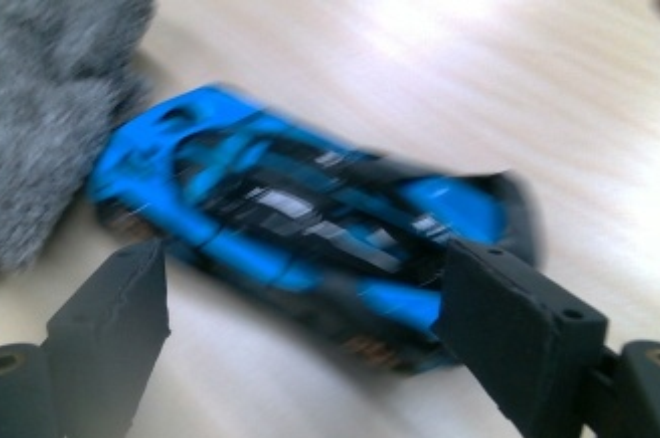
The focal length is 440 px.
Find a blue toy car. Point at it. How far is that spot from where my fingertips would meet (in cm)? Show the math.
Where the fingertips would meet: pixel (301, 266), depth ≈ 11.2 cm
Blue toy car: pixel (318, 222), depth ≈ 13.5 cm
Forward = object depth - fingertip depth = 13.5 - 11.2 = 2.3 cm
Right of the fingertips ≈ 0.7 cm
Down from the fingertips ≈ -1.2 cm
Straight-line distance = √(forward² + right² + down²) = √(2.3² + 0.7² + (-1.2)²) = 2.7 cm
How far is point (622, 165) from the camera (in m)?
0.182
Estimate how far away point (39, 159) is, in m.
0.150
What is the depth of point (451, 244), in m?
0.090
